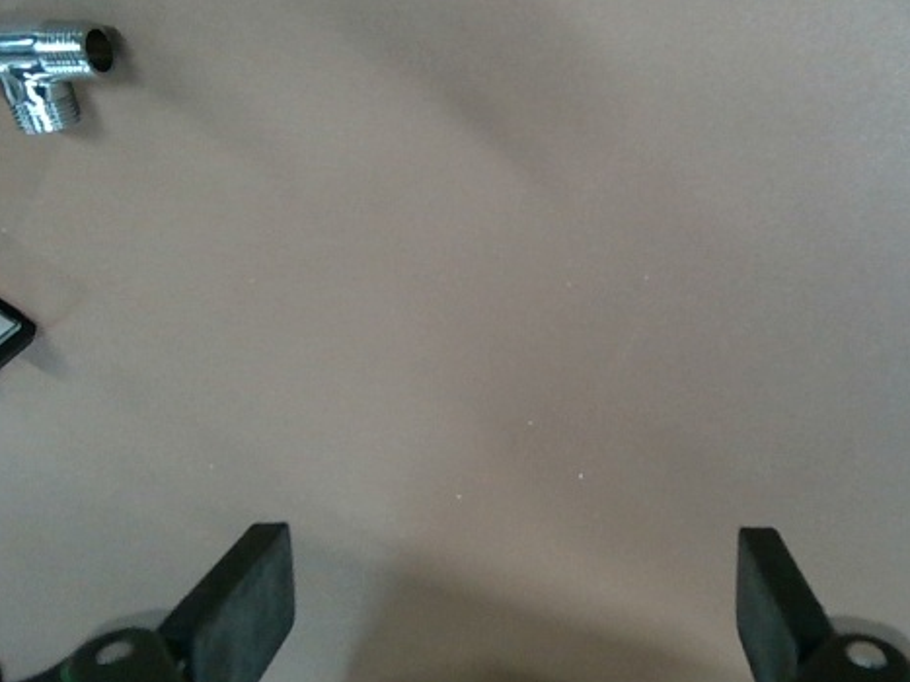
To line the gripper up with the metal fitting at (30,59), it needs to move 16.8cm to the left.
The axial distance from the jaws to the metal fitting at (30,59) is 9.8cm.
In the eye-in-hand camera, the up/down gap between the gripper's aim and the metal fitting at (30,59) is 12.9cm up.
